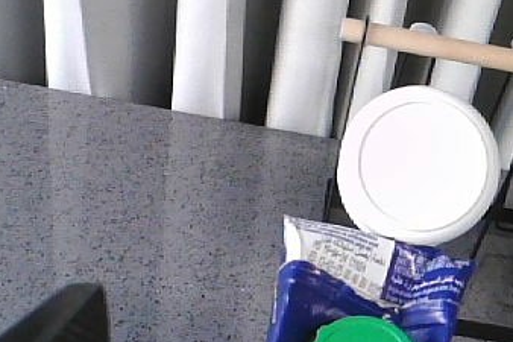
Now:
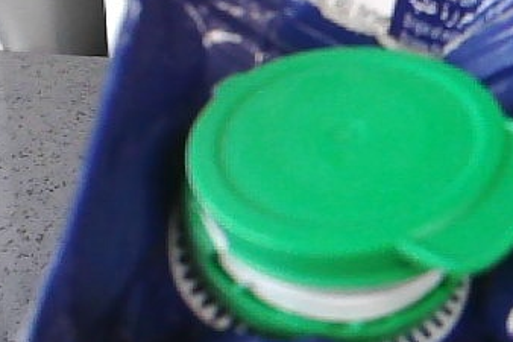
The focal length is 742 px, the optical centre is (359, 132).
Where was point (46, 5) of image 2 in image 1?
[129, 65]
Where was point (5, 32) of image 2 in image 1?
[95, 83]
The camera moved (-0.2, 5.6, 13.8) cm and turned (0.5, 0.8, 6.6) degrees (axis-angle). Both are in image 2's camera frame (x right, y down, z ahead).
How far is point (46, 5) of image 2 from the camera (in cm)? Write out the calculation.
Match in image 1: (129, 65)
Lens distortion: small
Corrected for the turn = (129, 65) rotated by (-0.5, -0.8, -6.6) degrees = (112, 99)
Shift in y = 99 - 5 = 94 px
Pixels from centre = 99 - 132 = -33 px
Depth = (focal length * move down - pixels from centre * move ahead) / shift = (742 * 5.6 - (-33) * 13.8) / 94 = (4155.2 - (-455.4)) / 94 = 4610.6 / 94 = 49.0 cm
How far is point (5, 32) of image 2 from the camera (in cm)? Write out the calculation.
Match in image 1: (95, 83)
Lens distortion: small
Corrected for the turn = (95, 83) rotated by (-0.5, -0.8, -6.6) degrees = (80, 121)
Shift in y = 121 - 32 = 89 px
Pixels from centre = 121 - 132 = -11 px
Depth = (focal length * move down - pixels from centre * move ahead) / shift = (742 * 5.6 - (-11) * 13.8) / 89 = (4155.2 - (-151.8)) / 89 = 4307 / 89 = 48.4 cm
